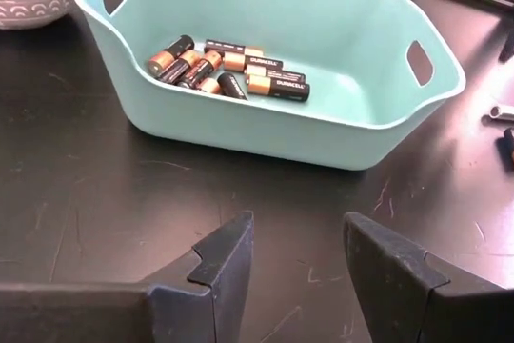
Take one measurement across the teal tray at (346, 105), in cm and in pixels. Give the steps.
Actual size ≈ 21.2 cm
Opposite edges: (114, 85), (464, 85)
Size in pixels = 464 - 114 = 350 px
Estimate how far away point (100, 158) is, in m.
0.208
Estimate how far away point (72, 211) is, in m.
0.183
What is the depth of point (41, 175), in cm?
19.3
